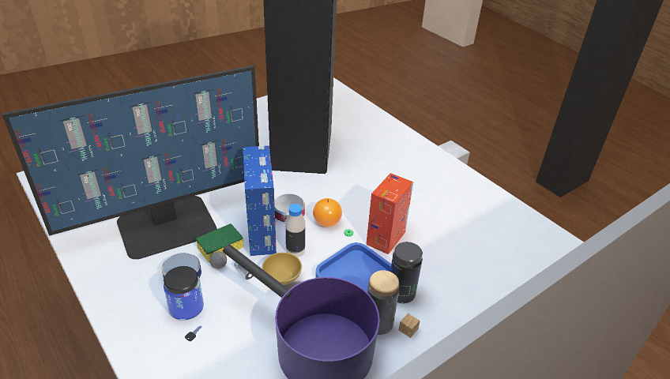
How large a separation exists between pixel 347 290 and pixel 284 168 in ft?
1.820

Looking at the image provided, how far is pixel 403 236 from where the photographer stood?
140.5 centimetres

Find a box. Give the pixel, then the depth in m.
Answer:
[389, 212], 1.274 m

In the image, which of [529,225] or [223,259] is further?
[529,225]

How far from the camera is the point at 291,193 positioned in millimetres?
1524

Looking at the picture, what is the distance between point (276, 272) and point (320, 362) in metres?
0.343

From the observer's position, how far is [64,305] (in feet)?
7.018

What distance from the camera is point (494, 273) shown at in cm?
131.7

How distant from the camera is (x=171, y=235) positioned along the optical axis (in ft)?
4.460

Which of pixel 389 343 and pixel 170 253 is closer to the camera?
pixel 389 343

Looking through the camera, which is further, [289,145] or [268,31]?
[289,145]

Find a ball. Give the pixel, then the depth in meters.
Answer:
(218, 260), 1.268 meters

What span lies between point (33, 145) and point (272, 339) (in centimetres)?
62.4

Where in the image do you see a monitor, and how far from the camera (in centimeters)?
(139, 156), 124.0 centimeters

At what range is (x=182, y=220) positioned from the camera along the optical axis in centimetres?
140.3

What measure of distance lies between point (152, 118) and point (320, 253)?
0.500m

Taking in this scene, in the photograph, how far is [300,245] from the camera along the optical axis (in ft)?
4.303

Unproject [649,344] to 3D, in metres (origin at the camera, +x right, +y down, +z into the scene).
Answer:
(1.200, 0.593, 2.106)

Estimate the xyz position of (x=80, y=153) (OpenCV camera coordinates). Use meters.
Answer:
(-0.540, -0.076, 1.168)

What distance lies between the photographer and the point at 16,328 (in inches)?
80.75
